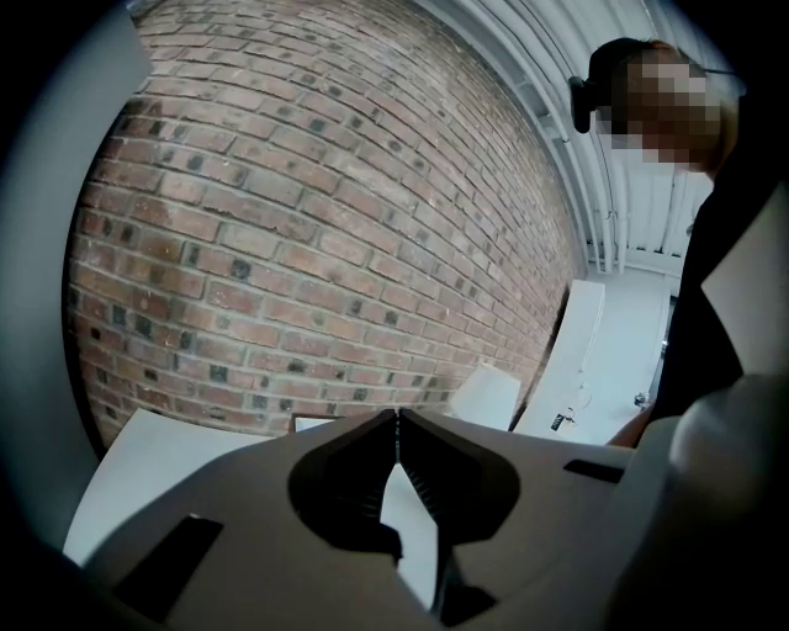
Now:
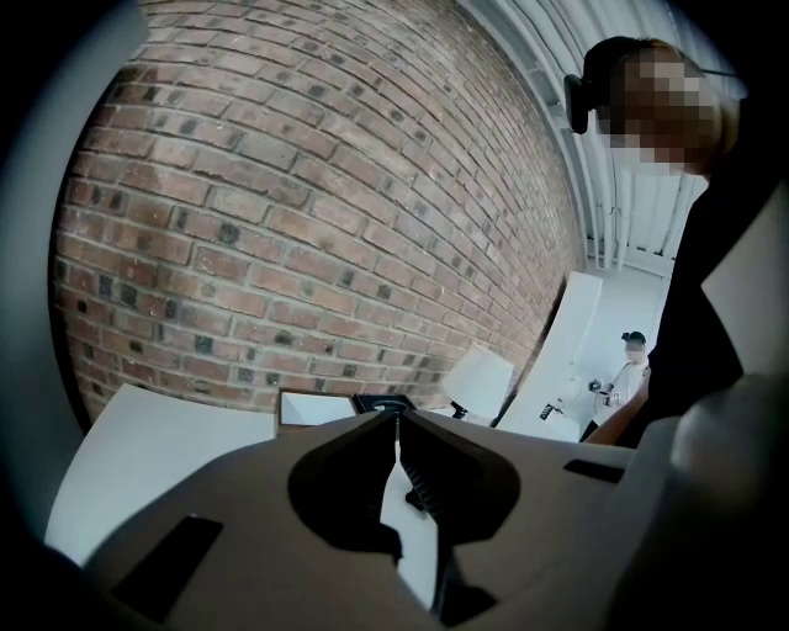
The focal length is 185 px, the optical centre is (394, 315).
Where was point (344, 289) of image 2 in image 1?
[353, 317]
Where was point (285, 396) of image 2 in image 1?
[298, 420]
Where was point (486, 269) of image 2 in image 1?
[488, 287]
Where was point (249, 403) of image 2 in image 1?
[263, 428]
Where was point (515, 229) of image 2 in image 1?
[515, 246]
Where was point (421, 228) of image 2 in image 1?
[423, 255]
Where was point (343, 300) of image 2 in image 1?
[352, 327]
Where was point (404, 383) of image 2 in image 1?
[414, 404]
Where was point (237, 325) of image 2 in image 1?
[251, 356]
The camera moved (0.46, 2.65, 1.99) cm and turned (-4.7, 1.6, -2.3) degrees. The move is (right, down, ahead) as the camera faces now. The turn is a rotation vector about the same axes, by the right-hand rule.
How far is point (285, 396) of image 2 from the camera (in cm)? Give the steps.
Match in image 1: (298, 420)
Lens distortion: too large to triangulate
Estimated depth: about 40.3 cm
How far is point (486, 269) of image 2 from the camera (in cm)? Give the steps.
Match in image 1: (488, 287)
Lens distortion: small
With the camera's turn undone = (488, 287) rotated by (4.7, -1.6, 2.3) degrees = (484, 275)
Shift in y = 275 - 269 = 6 px, too small to triangulate
Estimated depth: about 66.2 cm
